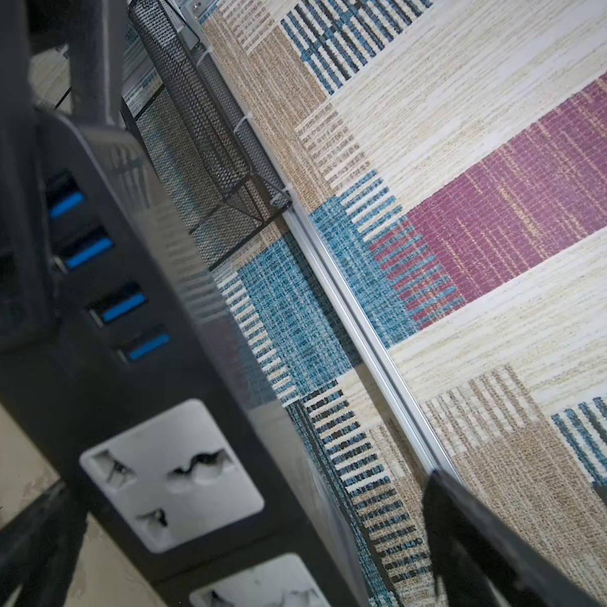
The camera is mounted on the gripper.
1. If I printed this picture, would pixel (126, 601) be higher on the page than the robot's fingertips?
No.
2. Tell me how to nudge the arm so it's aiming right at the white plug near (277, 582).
Right by 0.2 in; down by 0.6 in.
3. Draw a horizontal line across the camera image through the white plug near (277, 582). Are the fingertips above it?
Yes.
